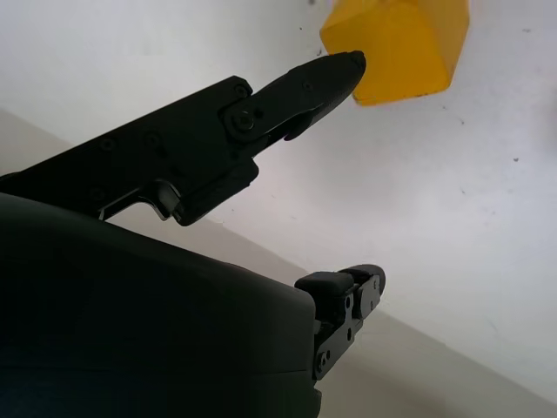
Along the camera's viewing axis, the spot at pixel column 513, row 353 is 60.6 cm out.
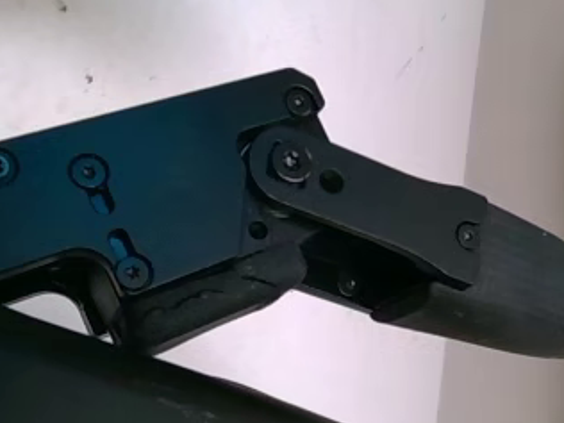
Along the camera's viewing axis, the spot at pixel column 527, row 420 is 84.8 cm out.
